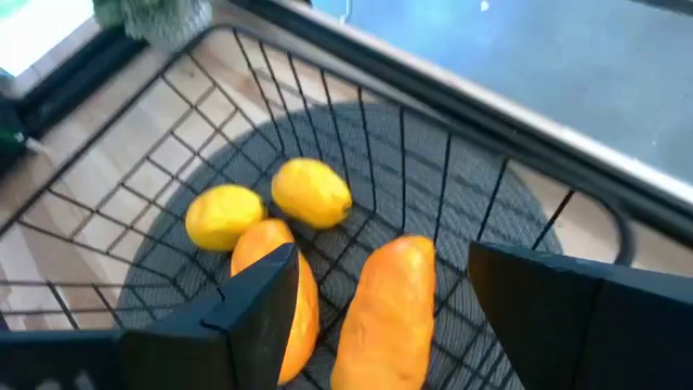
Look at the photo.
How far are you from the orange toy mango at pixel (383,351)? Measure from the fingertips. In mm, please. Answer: ~116 millimeters
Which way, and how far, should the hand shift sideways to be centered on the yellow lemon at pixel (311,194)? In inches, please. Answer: Left: 1.7 inches
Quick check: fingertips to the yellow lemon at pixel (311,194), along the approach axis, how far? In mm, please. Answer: ~152 millimeters
